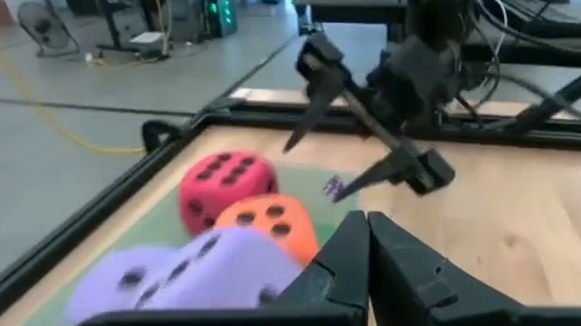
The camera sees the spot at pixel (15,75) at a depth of 3738 mm.
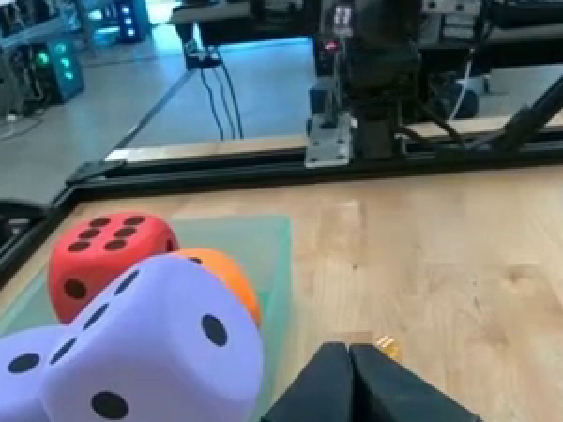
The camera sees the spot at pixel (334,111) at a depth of 793 mm.
